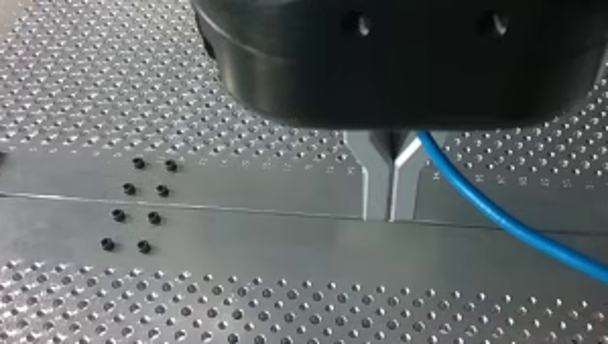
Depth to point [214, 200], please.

21.9 in.

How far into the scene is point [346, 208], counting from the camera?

21.5 in.

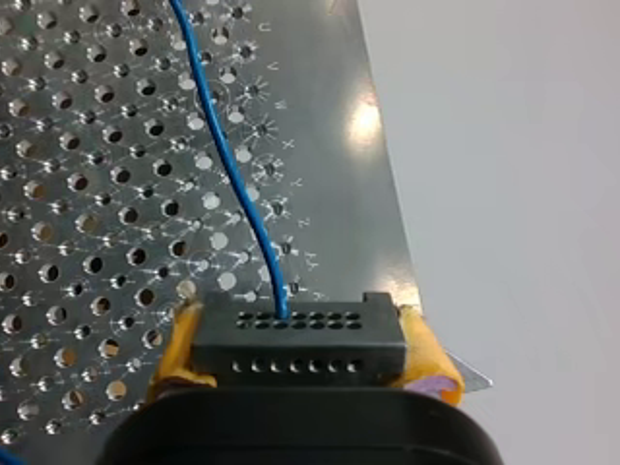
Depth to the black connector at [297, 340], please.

4.4 in.

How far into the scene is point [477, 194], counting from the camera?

12.1 in.

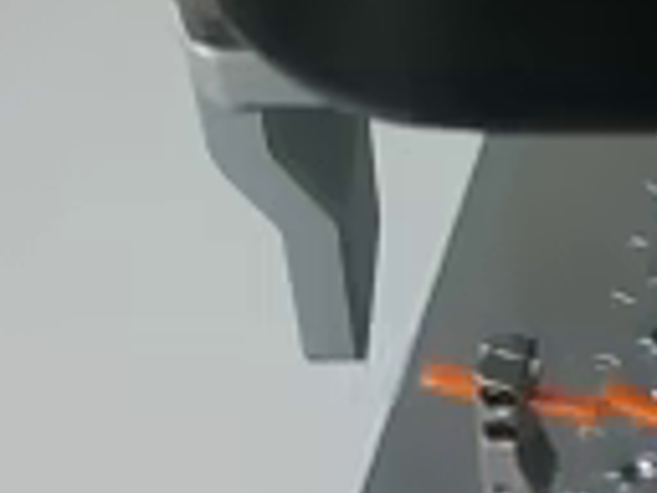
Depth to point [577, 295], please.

15.3 in.

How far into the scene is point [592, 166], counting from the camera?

16.4 in.

